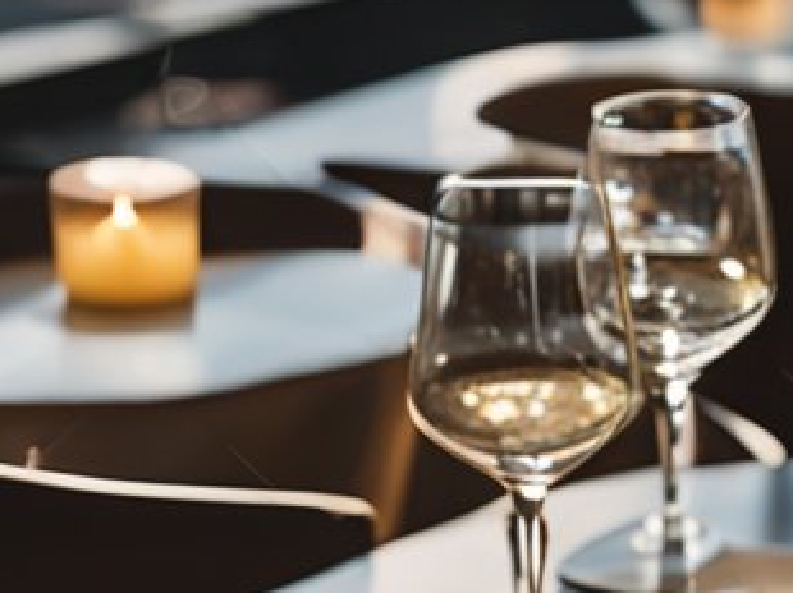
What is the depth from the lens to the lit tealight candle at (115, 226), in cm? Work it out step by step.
Edges: (124, 156), (124, 315)
True span across the view: about 13.7 cm
Apparent span = 315 - 156 = 159 px
Focal length: about 3010 px
Distance from the camera = focal length * true span / apparent span = 3010 * 13.7 / 159 = 259.4 cm
